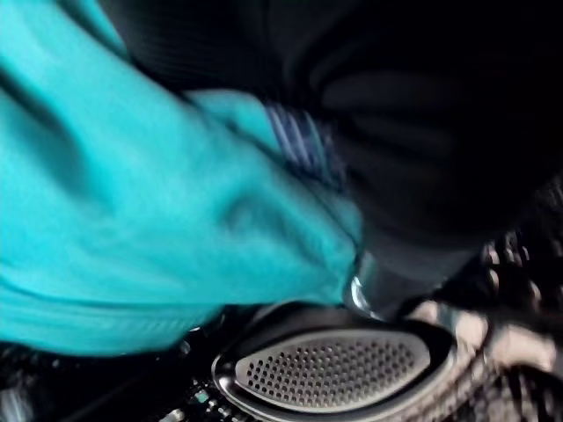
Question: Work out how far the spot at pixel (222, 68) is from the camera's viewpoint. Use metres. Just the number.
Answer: 0.083

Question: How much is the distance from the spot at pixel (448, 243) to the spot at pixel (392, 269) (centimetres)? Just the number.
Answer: 2.7

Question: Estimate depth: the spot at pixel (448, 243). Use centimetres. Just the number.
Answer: 7.4

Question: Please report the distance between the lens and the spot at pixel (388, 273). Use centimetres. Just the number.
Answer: 10.3

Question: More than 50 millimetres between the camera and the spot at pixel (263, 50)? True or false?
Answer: True.

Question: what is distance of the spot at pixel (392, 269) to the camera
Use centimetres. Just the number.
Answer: 9.9

